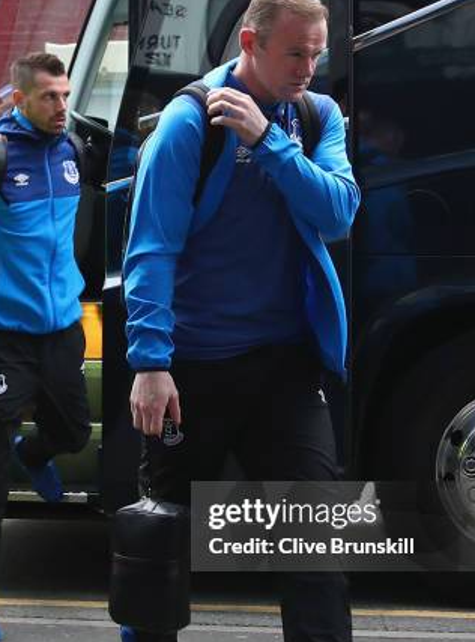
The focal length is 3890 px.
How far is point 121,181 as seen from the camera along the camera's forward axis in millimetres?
12772

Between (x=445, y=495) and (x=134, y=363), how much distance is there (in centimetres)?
426

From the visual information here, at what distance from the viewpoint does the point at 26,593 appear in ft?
45.8

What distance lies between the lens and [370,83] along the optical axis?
12.7 m

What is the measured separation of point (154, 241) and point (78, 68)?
570 cm

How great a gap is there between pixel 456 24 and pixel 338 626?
390cm

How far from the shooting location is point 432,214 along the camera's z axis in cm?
1277

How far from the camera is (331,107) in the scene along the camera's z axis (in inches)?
377

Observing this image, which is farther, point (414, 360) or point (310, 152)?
point (414, 360)

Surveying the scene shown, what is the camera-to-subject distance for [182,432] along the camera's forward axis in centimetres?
946

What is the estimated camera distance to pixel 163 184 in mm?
9052

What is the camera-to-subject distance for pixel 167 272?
9041 millimetres

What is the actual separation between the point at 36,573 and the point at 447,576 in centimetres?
200

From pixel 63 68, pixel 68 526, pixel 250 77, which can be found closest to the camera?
pixel 250 77

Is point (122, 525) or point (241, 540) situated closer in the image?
point (122, 525)

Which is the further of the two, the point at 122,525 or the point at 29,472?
the point at 29,472

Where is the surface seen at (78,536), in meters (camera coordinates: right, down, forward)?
(-0.67, 0.91, 16.39)

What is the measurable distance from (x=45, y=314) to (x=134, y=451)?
644 mm

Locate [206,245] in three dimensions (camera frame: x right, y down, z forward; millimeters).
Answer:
(-73, -179, 9284)

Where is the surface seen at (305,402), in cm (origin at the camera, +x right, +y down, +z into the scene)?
(17, 20, 950)

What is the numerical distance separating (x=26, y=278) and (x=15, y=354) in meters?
0.25

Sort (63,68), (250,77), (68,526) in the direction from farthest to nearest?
(68,526)
(63,68)
(250,77)

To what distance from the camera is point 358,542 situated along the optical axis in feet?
46.2
